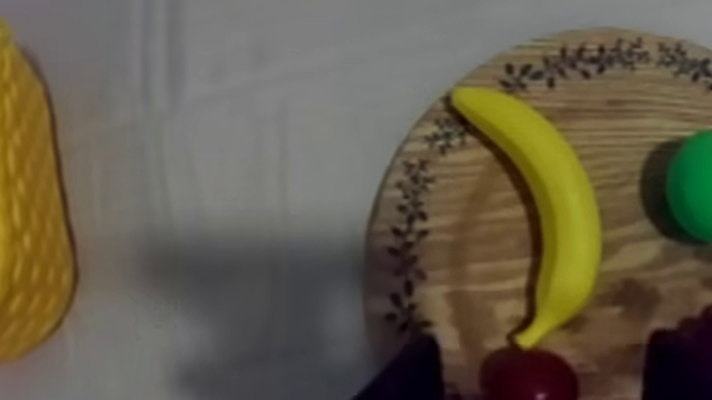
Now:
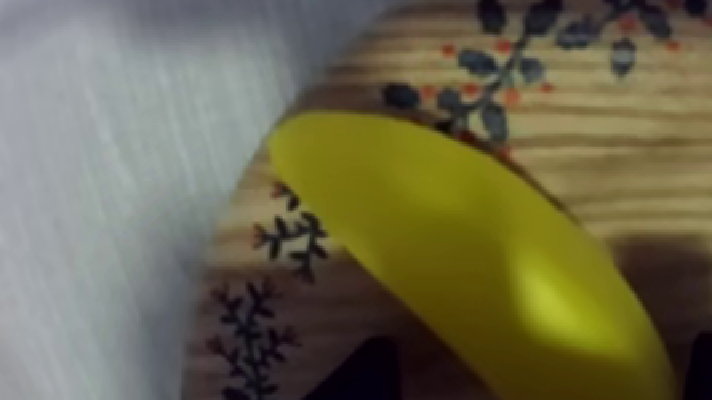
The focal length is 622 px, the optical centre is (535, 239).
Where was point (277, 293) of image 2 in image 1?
[430, 161]
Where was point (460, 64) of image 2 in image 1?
[500, 84]
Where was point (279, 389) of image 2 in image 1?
[424, 204]
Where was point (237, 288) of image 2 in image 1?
[414, 160]
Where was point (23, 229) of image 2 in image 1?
[292, 148]
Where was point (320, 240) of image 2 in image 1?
[450, 141]
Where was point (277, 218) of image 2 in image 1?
[434, 132]
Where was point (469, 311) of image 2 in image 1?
[509, 142]
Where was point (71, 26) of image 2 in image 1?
[337, 67]
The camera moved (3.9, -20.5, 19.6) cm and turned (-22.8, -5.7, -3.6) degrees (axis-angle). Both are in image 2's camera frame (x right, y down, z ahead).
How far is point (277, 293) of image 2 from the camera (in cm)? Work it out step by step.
In image 1: (430, 161)
Lens distortion: too large to triangulate
Depth: about 13.4 cm
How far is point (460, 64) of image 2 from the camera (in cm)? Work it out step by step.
In image 1: (500, 84)
Lens distortion: small
With the camera's turn undone = (500, 84) rotated by (22.8, 5.7, 3.6) degrees = (583, -227)
Parallax in y = -227 - 64 = -291 px
Pixels from centre = -227 - 239 = -466 px
Depth = (focal length * move down - pixels from centre * move ahead) / parallax = (622 * (-20.5) - (-466) * 19.6) / (-291) = (-12751 - (-9133.6)) / (-291) = -3617.4 / (-291) = 12.4 cm
